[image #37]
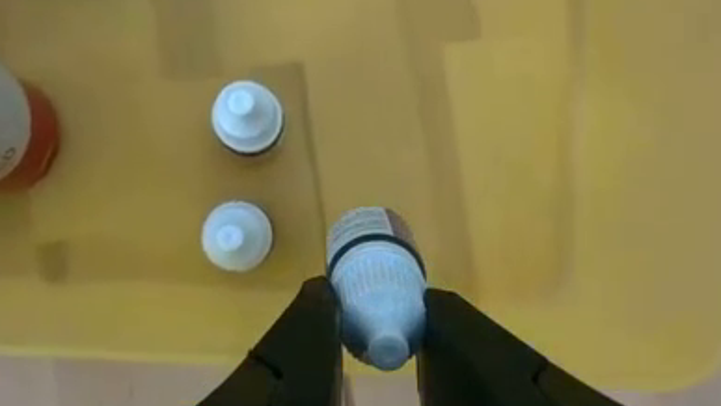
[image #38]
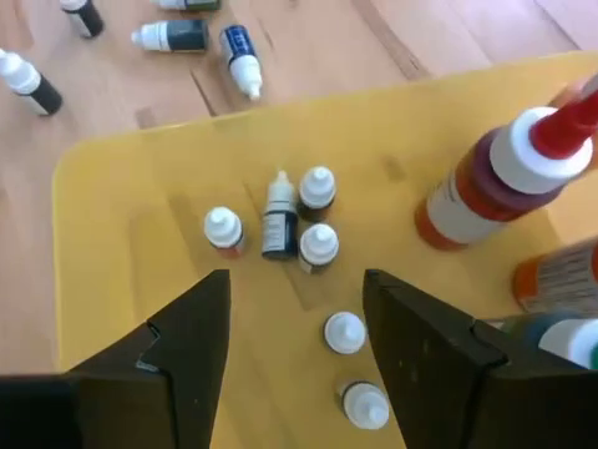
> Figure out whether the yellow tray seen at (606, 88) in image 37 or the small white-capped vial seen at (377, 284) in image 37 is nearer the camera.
Should be the small white-capped vial.
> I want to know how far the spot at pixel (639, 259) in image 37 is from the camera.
About 19.7 cm.
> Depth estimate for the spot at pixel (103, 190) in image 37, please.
About 17.9 cm.
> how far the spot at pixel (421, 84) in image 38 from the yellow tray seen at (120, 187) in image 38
It's about 15.7 cm.
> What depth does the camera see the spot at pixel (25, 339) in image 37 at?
The depth is 17.5 cm.
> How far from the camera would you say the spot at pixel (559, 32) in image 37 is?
Roughly 19.8 cm.
